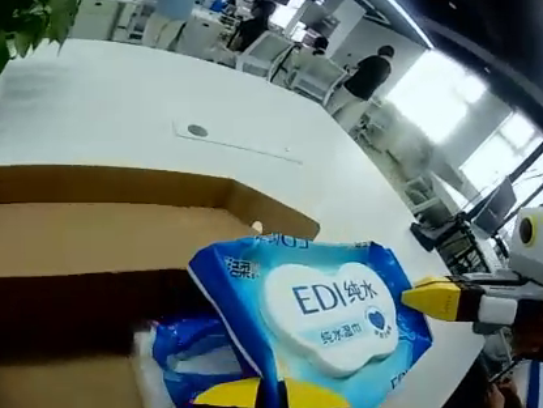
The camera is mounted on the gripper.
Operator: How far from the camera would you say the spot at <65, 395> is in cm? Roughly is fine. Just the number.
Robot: 13
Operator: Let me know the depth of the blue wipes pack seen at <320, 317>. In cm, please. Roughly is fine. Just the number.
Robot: 14
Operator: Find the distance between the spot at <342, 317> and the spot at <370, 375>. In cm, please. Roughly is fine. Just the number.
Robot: 4
